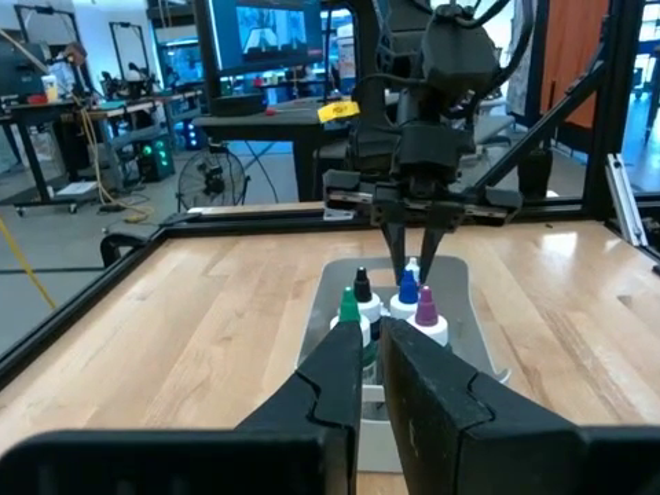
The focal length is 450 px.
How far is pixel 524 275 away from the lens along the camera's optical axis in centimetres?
57.6

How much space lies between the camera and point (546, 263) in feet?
1.985

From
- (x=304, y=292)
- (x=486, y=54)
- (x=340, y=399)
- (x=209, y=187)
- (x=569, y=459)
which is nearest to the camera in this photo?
(x=569, y=459)

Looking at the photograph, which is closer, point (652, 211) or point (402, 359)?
point (402, 359)

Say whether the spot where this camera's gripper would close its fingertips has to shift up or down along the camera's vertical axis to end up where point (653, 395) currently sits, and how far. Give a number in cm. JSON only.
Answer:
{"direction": "down", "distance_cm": 10.2}

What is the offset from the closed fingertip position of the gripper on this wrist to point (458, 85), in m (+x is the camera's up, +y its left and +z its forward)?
(0.156, -0.099, 0.267)

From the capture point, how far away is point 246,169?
3.523 meters

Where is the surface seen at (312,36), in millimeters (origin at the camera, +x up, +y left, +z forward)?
(774, 64, 1636)

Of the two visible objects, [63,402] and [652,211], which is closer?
[63,402]

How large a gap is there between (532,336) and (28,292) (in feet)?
9.373

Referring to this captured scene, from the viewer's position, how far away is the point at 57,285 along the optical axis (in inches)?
102.50

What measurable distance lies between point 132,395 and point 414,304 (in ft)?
0.911

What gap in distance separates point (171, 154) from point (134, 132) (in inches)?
17.27

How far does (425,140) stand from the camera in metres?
0.372

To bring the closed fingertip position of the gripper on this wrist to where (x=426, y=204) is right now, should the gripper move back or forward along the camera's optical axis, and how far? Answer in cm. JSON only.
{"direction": "forward", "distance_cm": 30.8}

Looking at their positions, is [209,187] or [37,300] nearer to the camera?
[37,300]

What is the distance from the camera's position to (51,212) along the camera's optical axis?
13.249 ft

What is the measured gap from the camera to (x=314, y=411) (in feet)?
0.203

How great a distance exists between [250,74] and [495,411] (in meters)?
1.421

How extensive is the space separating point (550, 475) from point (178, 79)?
5556mm

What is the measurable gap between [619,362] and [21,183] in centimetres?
571.0

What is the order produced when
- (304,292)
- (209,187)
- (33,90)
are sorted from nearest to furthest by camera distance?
(304,292) < (209,187) < (33,90)

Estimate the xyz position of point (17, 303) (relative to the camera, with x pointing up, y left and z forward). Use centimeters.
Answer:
(-30.7, 172.7, 241.3)

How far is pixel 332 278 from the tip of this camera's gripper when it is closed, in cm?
33.6

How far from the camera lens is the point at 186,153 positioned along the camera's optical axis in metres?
5.183

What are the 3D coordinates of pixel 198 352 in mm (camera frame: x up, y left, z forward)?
(-112, 140, 469)

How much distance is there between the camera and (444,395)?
6.7cm
